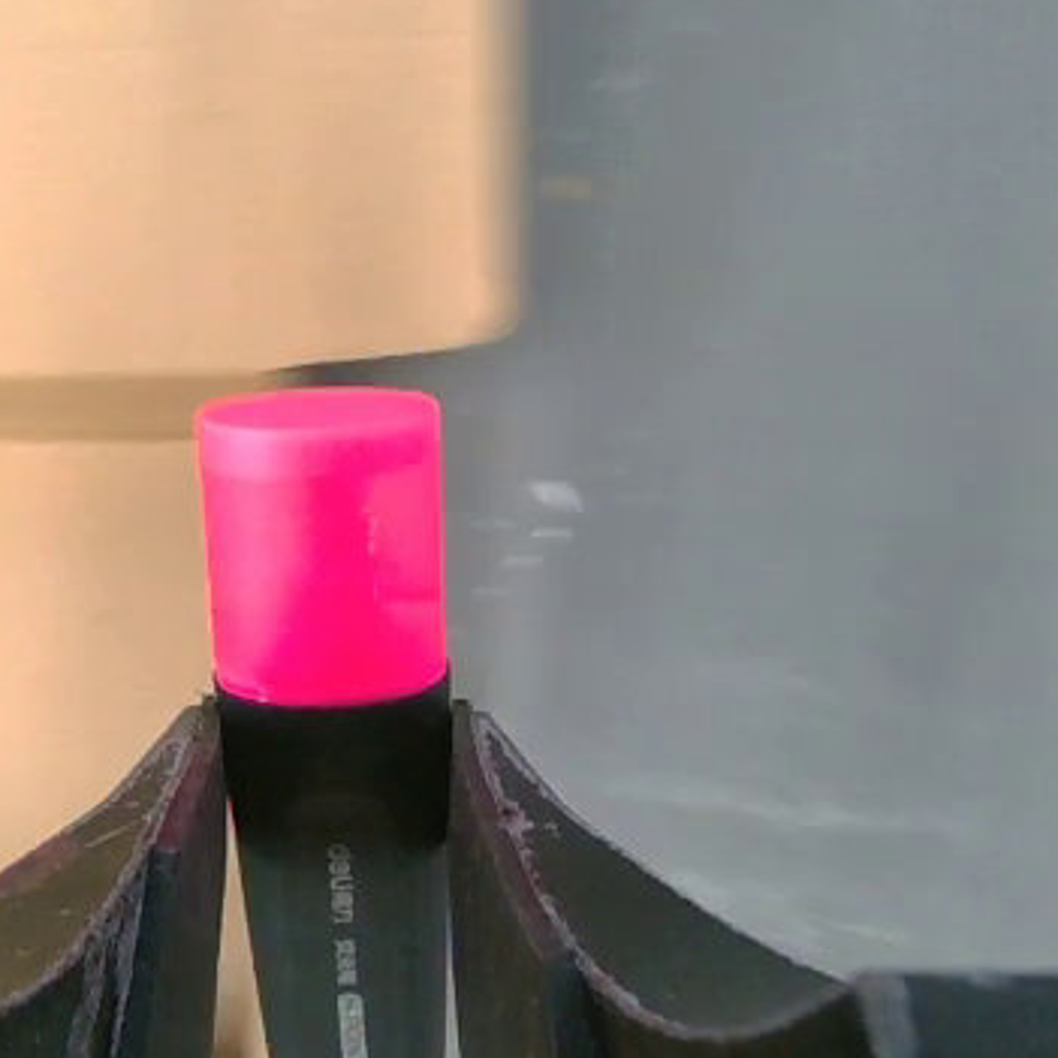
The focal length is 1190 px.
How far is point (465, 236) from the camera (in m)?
0.255
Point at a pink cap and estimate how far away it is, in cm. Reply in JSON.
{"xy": [318, 477], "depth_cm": 11.7}
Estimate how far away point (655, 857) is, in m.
0.327
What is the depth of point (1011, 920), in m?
0.313
